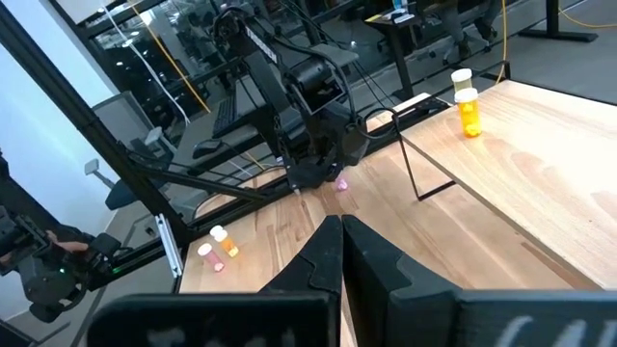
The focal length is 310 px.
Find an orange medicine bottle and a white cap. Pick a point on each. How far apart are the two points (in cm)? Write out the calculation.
Orange medicine bottle: at (219, 234), depth ~ 65.4 cm
White cap: at (466, 95), depth ~ 40.6 cm
Gap across the image ~ 45.8 cm
Depth gap = 65.4 - 40.6 = 24.8 cm
Distance = sqrt(gap across the image**2 + depth gap**2) = sqrt(45.8**2 + 24.8**2) = 52.1 cm
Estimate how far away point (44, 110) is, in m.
2.635
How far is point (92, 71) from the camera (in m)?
3.026
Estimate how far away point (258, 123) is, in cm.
109.0
